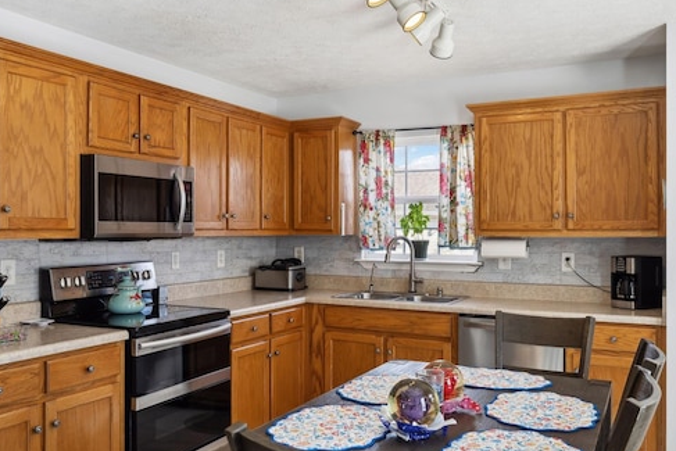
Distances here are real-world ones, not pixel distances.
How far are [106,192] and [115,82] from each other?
0.59 m

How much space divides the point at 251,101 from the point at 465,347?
2445 mm

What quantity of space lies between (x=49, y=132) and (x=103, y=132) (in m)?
0.33

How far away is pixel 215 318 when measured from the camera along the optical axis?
331 cm

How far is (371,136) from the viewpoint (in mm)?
4672

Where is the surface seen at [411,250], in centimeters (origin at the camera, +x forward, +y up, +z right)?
(437, -18, 52)

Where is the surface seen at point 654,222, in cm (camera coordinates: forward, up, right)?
(354, 2, 177)

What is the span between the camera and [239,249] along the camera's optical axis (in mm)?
4616

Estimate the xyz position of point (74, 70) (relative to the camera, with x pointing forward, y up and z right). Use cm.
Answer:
(289, 74, -126)

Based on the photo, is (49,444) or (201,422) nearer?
(49,444)

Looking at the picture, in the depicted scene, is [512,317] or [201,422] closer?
[512,317]

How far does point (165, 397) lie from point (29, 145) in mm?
1325

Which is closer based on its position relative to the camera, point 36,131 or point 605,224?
point 36,131

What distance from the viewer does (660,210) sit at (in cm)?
352

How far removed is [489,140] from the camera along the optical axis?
3.96m

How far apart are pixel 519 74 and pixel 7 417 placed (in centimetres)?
360

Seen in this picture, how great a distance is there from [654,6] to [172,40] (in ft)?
8.06

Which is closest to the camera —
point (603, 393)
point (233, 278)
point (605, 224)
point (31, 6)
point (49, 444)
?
point (603, 393)

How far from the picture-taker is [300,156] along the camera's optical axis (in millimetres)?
4610

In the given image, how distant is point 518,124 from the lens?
3.89 meters

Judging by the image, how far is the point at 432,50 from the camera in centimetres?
298

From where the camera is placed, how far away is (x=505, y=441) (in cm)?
152

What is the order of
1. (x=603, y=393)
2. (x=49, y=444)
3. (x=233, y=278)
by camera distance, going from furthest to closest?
(x=233, y=278) → (x=49, y=444) → (x=603, y=393)
